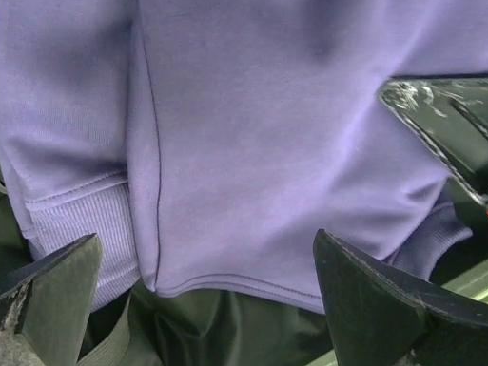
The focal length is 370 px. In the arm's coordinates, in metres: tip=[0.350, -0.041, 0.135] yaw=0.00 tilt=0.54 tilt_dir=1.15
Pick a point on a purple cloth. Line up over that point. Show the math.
Purple cloth: pixel (207, 91)
Where the gripper would land: (179, 185)
Error right in the image ≈ 0.016 m
Error up in the image ≈ 0.050 m
Image right, in the arm's axes = (cos(yaw), sin(yaw)) = (cos(0.00), sin(0.00)) = (1.000, 0.000)
Image up, in the arm's axes = (-sin(yaw), cos(yaw)) = (0.000, 1.000)
Move = error right × image right + error up × image up = 0.016 × (1.000, 0.000) + 0.050 × (0.000, 1.000) = (0.016, 0.050) m
Target = tip + move = (0.350, -0.041) + (0.016, 0.050) = (0.366, 0.009) m
Length of the move = √(0.016² + 0.050²) = 0.052 m
Lined up to begin with (within 0.02 m)? 0.052 ≥ 0.02, so no
